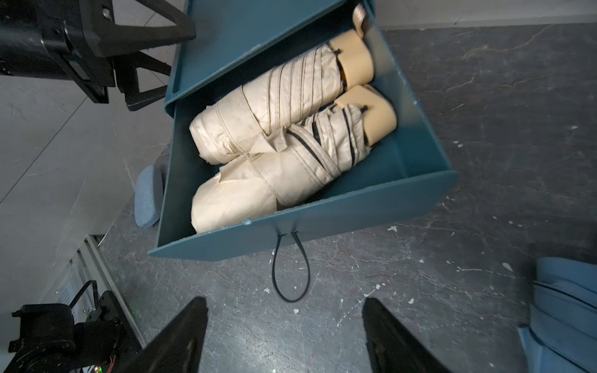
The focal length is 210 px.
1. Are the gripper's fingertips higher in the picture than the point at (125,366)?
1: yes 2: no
1
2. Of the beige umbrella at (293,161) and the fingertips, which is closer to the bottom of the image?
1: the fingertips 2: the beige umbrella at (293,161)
1
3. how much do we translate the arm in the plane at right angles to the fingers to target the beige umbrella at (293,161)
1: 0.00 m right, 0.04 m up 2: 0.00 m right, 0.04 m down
1
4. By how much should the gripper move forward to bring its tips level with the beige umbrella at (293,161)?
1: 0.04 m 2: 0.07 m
2
